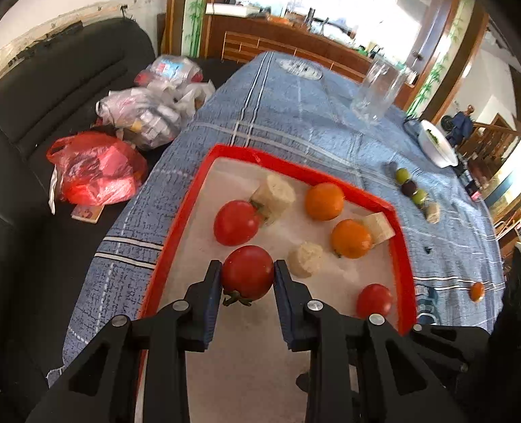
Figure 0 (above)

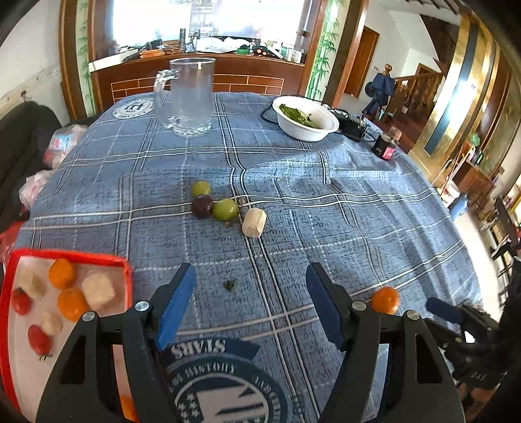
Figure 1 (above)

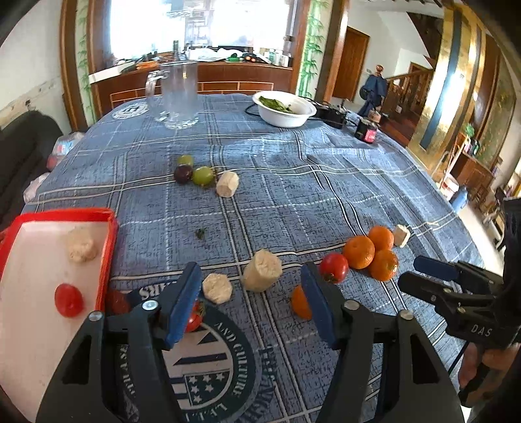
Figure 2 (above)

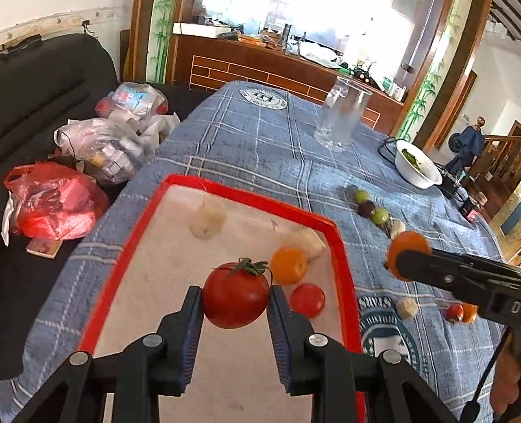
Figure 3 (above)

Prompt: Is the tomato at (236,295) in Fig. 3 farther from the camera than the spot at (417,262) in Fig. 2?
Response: No.

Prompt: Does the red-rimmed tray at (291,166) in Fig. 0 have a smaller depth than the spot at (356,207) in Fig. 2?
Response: Yes.

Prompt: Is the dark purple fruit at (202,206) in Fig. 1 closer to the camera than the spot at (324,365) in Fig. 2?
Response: No.

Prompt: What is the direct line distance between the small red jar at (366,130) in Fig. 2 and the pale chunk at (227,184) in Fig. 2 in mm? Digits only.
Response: 430

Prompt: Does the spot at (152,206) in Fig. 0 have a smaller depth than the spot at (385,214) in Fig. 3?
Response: Yes.

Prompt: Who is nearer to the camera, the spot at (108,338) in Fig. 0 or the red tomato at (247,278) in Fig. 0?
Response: spot at (108,338) in Fig. 0

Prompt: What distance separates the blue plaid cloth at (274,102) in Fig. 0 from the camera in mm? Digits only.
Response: 297

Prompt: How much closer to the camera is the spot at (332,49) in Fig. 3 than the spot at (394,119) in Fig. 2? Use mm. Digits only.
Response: 1314

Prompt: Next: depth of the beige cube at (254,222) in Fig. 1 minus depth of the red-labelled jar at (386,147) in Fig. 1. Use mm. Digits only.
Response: -187

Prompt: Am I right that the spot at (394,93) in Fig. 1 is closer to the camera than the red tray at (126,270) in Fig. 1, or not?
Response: No.

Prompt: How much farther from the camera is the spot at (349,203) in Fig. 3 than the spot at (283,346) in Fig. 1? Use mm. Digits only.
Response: 223

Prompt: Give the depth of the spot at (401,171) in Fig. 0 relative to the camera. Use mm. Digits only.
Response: 274

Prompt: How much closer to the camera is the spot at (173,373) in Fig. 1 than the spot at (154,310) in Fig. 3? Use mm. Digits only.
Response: 45

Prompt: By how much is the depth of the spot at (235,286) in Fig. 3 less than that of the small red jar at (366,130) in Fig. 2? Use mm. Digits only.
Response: 333

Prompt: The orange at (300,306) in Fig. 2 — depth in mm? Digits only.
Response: 147

